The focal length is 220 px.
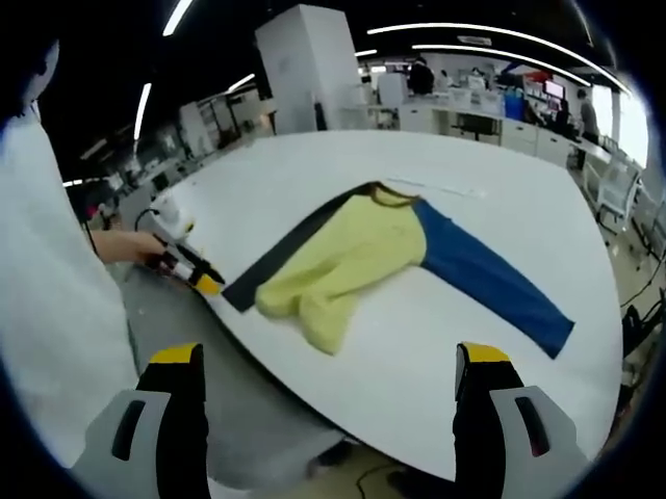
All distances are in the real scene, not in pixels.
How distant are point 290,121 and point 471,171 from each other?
10.264 ft

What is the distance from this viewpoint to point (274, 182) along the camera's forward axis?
804 mm

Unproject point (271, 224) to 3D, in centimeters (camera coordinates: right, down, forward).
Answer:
(-15.3, -7.0, 56.9)

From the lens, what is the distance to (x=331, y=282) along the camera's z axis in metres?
0.330

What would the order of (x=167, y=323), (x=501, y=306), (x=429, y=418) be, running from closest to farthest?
1. (x=429, y=418)
2. (x=501, y=306)
3. (x=167, y=323)

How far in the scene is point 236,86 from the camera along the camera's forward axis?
4701 millimetres

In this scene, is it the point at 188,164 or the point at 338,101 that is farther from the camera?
the point at 188,164

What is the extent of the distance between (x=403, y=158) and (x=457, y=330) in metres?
0.664

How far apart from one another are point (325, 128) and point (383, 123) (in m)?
1.723

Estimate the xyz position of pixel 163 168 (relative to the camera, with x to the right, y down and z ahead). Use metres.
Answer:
(-4.403, -2.181, 4.391)

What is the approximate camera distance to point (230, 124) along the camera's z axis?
17.115 ft

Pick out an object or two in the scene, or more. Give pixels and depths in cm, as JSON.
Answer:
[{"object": "blue sleeve", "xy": [489, 276], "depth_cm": 29.9}, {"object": "white pillar", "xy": [302, 62], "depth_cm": 218.2}, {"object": "table", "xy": [437, 364], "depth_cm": 23.2}, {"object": "dark sleeve", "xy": [281, 255], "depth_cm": 45.7}]

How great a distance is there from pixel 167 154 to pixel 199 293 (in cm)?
622.3

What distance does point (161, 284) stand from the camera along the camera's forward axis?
492 mm

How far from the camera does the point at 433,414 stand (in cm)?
18.5

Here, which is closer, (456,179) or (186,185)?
(456,179)

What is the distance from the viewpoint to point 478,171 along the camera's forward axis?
0.580 m

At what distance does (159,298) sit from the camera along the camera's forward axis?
446 mm
